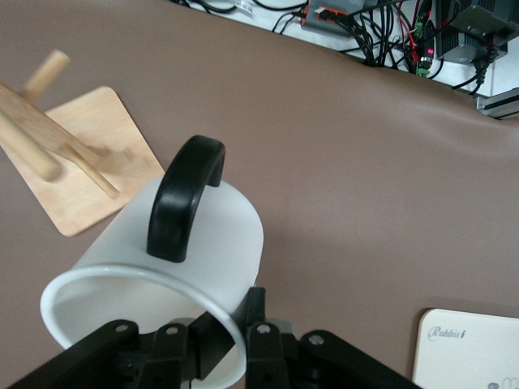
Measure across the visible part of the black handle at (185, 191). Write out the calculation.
Real size ≈ 5.8 cm
Edges: (156, 256), (210, 139)
Size in pixels = √((210 - 156)² + (256 - 139)²) = 129 px
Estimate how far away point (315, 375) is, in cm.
10.6
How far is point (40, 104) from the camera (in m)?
0.433
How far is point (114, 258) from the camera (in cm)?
12.9
